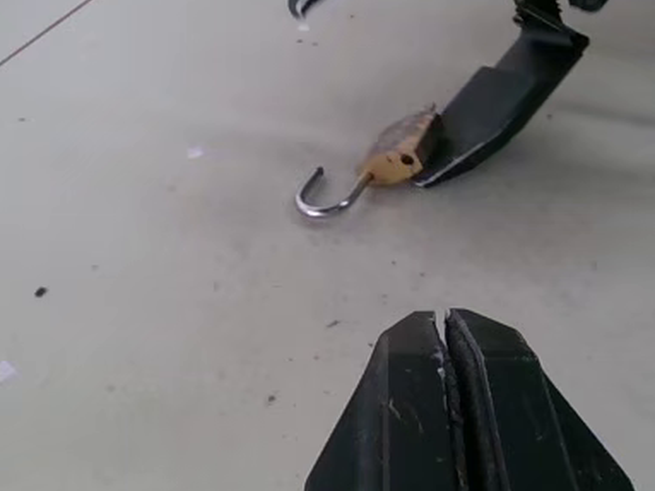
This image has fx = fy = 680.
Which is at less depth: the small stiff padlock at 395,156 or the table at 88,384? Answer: The table.
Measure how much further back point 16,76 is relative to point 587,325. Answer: 9.4 cm.
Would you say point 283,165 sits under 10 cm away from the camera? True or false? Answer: False.
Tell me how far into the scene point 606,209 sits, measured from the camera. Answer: 20.4 cm.
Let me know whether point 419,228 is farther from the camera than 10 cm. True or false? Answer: True.
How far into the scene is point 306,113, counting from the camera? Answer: 24.3 cm.
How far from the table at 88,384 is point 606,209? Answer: 15.5 cm.
